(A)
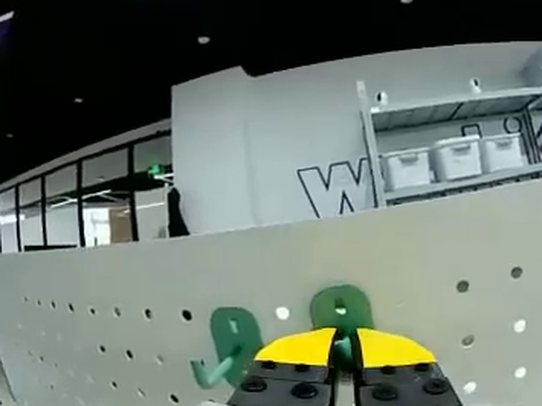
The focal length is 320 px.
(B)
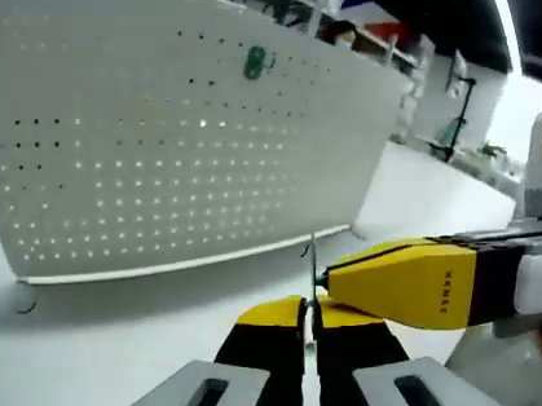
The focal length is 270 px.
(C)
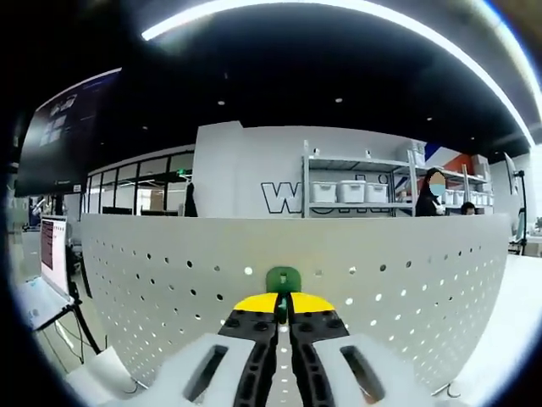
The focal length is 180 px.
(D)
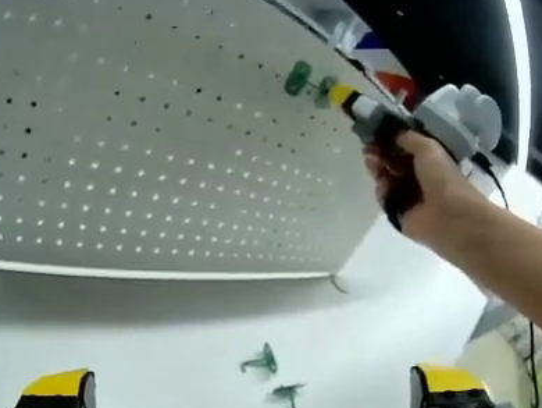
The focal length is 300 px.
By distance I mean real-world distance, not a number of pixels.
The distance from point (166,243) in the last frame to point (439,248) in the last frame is 0.31 metres.
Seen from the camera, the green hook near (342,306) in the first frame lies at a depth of 0.13 metres.
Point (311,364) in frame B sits 0.31 metres from the camera.
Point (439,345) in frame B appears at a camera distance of 0.35 metres.
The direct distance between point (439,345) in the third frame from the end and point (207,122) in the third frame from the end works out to 0.49 metres.
